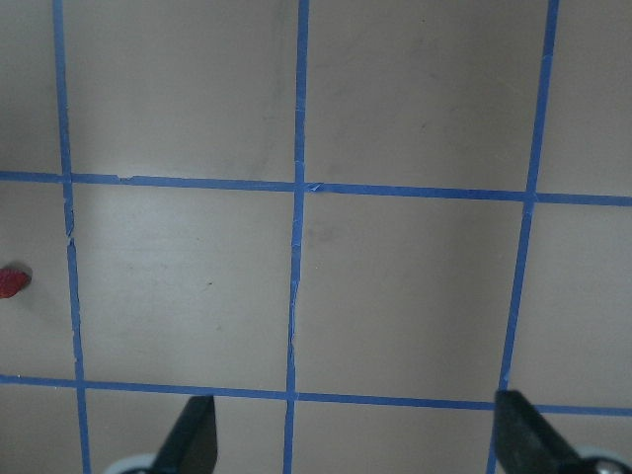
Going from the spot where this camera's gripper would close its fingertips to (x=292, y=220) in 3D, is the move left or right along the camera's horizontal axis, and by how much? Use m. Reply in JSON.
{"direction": "left", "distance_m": 0.038}

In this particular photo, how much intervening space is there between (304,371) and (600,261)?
34.0 centimetres

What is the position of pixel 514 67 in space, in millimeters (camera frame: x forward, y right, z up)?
(446, 193, 167)

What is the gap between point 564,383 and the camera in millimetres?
511

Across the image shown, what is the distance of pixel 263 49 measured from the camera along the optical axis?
450 mm

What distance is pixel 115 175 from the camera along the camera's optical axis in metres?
0.479

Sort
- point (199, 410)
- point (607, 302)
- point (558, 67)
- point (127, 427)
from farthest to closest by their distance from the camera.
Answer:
1. point (127, 427)
2. point (607, 302)
3. point (558, 67)
4. point (199, 410)

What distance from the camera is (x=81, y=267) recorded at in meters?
0.500

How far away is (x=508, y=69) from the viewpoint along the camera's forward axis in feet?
1.466

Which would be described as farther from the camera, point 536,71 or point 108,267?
point 108,267

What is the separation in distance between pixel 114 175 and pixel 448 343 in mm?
402

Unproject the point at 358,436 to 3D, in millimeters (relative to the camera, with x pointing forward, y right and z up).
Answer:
(532, 48, -230)

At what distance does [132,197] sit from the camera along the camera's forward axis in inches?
19.01

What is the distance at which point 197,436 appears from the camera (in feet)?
0.409

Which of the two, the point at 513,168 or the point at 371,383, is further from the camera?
the point at 371,383

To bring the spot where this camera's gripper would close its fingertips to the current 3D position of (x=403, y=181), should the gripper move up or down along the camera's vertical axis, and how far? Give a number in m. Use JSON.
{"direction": "up", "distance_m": 0.117}

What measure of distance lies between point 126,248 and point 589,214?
0.488 meters

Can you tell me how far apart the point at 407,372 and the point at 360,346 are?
0.061 meters

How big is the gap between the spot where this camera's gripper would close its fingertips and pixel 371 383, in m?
0.376

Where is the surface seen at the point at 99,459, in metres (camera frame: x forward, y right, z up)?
(0.548, -0.262, -0.266)

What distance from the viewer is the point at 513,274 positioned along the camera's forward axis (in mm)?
488

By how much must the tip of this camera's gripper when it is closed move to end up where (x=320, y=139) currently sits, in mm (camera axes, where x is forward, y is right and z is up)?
(305, -9, 158)

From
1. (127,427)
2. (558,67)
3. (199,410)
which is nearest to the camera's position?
(199,410)

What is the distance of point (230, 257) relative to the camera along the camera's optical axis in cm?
49.3

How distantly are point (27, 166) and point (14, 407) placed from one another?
0.936ft

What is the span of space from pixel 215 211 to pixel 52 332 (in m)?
0.236

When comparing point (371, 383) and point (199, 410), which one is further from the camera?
point (371, 383)
